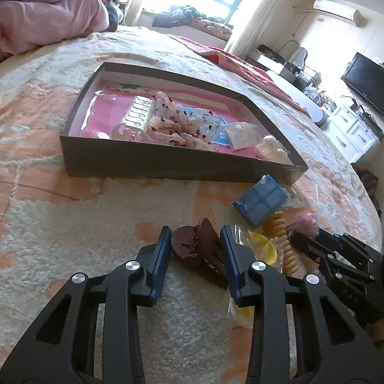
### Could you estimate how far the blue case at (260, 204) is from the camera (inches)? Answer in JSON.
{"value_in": 5.8}

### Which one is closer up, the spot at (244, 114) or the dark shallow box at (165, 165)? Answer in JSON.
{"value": "dark shallow box at (165, 165)"}

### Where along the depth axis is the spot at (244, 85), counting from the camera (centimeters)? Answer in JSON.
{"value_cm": 59.3}

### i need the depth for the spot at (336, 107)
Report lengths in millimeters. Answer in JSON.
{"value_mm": 1231}

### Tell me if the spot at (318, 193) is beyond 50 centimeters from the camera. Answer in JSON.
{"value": false}

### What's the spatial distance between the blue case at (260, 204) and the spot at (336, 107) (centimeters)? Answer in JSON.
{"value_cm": 194.3}

